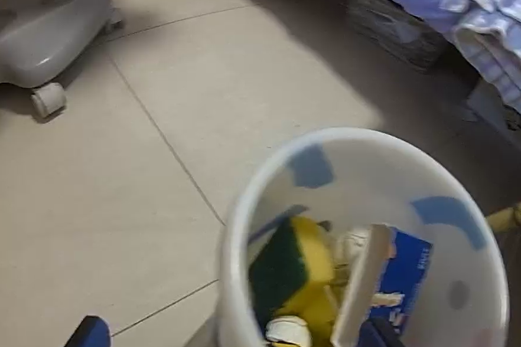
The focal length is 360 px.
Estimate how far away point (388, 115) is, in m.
0.69
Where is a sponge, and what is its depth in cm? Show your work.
Location: (292, 269)
Edge pixels: (274, 231), (302, 310)
Apparent size = sqrt((302 - 274)^2 + (310 - 231)^2) = 84 px
Actual size: about 6.7 cm
Distance = focal length * actual size / apparent size = 360 * 6.7 / 84 = 28.7 cm
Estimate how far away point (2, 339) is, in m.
0.40
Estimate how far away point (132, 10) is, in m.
0.78
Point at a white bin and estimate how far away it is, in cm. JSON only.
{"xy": [341, 176], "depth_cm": 24.5}
